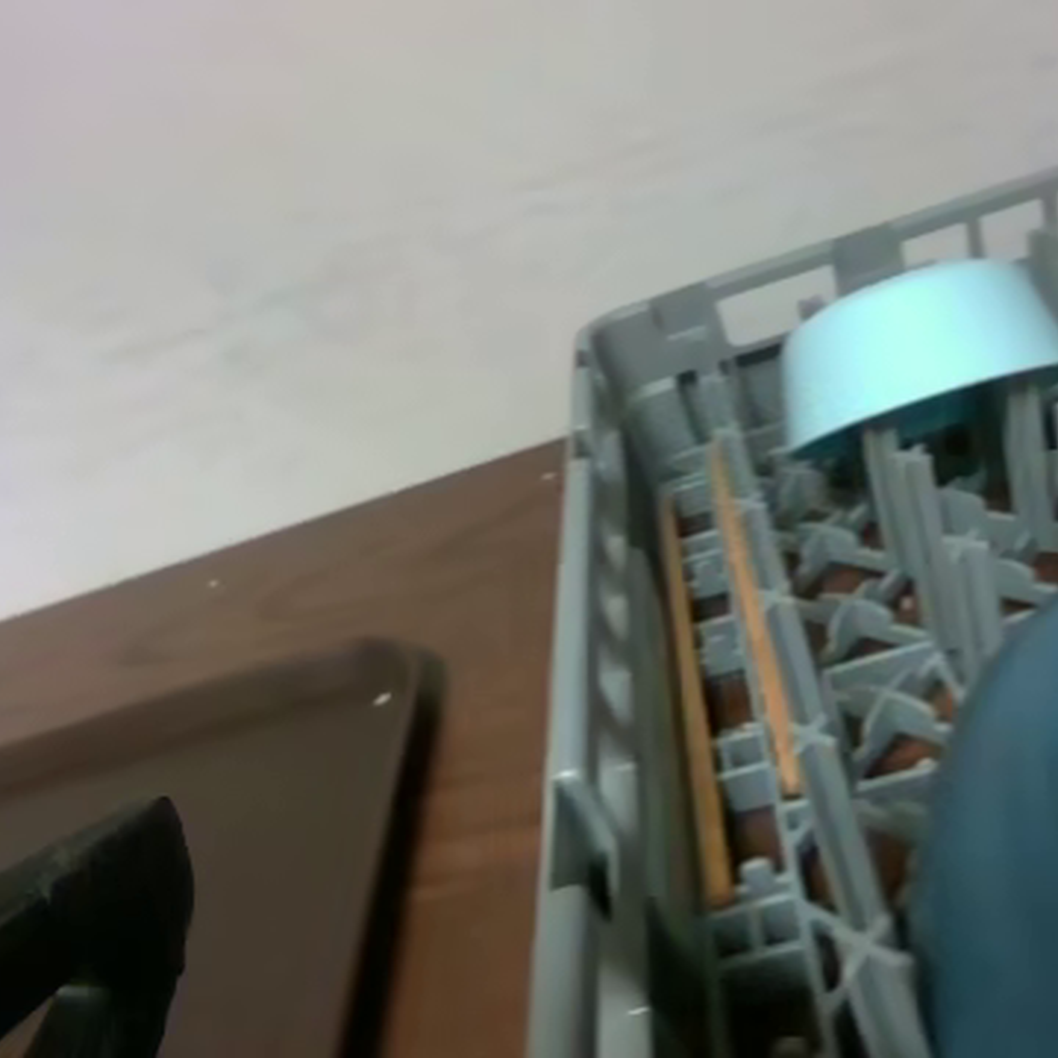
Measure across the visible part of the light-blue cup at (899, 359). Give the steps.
Actual span ≈ 9.8 cm
Endpoints: (785, 401), (1045, 308)
Span in the image = √((1045 − 785)² + (401 − 308)²) = 276 px
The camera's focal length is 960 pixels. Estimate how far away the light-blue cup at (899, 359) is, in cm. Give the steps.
Distance from the camera = focal length × actual span / span in the image = 960 × 9.8 / 276 = 34.1 cm
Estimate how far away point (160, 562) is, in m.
0.642
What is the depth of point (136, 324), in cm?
56.4
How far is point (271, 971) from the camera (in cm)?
31.5
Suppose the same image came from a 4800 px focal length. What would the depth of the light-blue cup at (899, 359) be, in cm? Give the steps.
Distance from the camera = focal length × actual span / span in the image = 4800 × 9.8 / 276 = 170.4 cm
